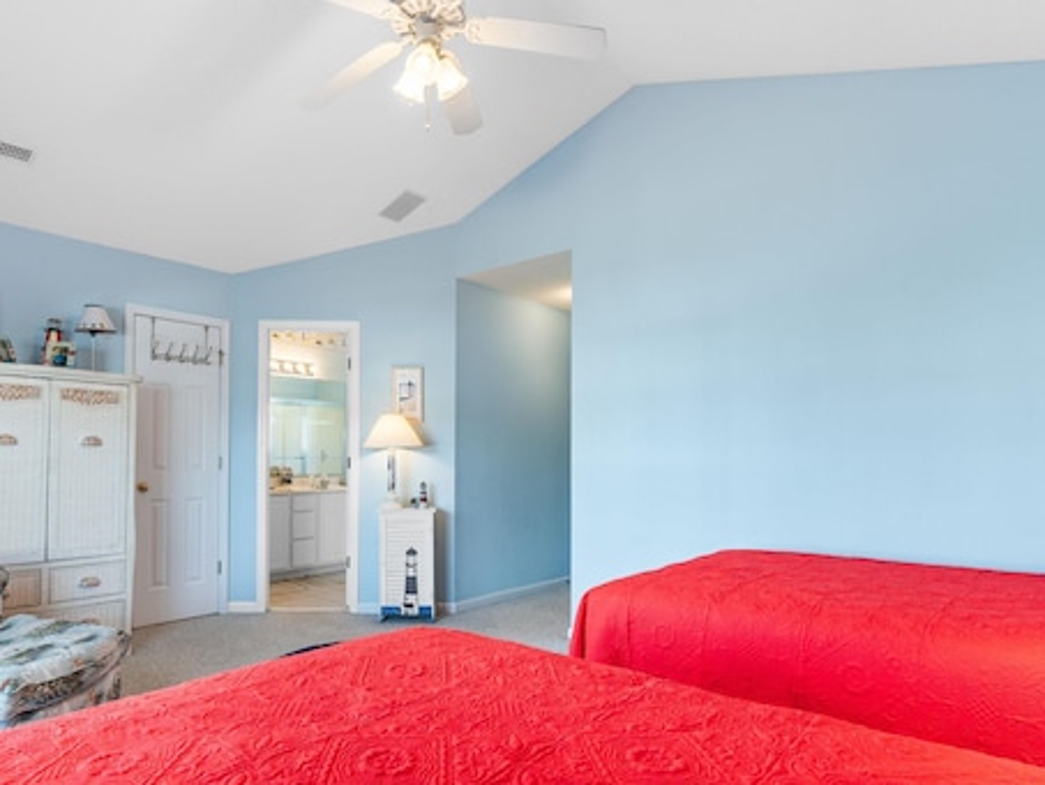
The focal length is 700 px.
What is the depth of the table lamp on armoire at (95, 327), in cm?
410.9
